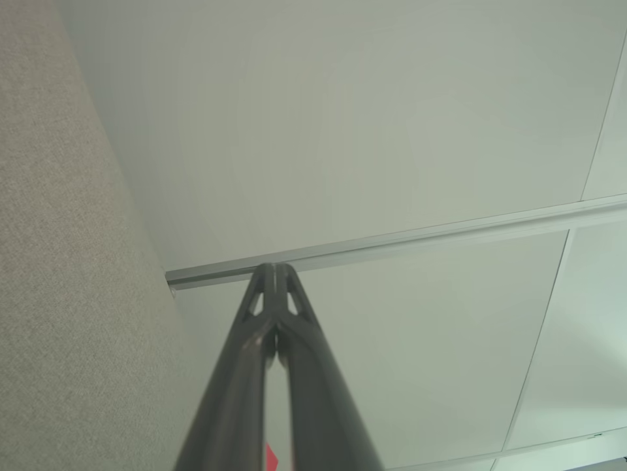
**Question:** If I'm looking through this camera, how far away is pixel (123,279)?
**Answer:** 288 mm.

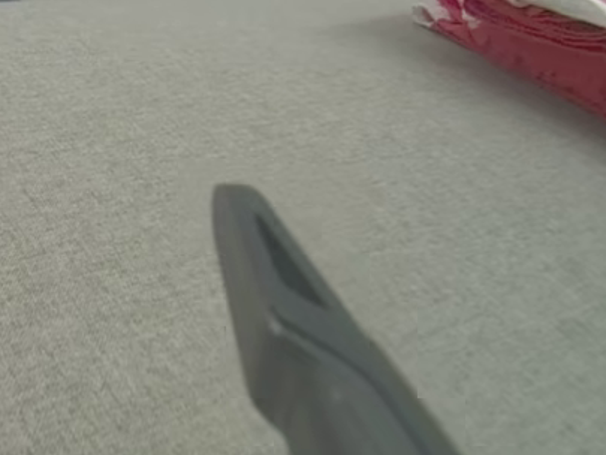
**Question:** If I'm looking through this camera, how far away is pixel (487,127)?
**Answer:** 344 mm.

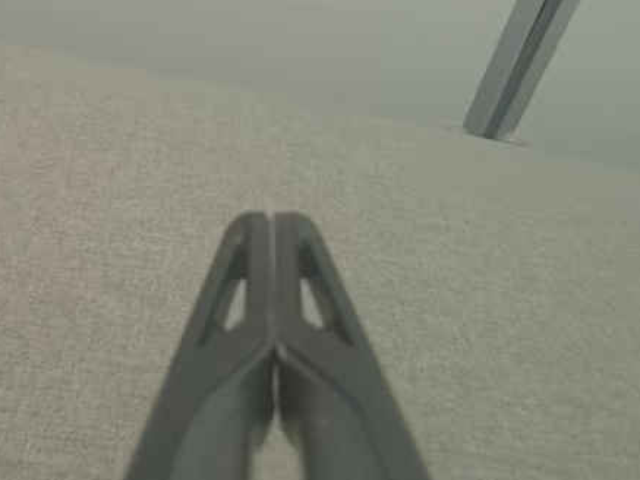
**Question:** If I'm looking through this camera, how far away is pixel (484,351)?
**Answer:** 270 mm.

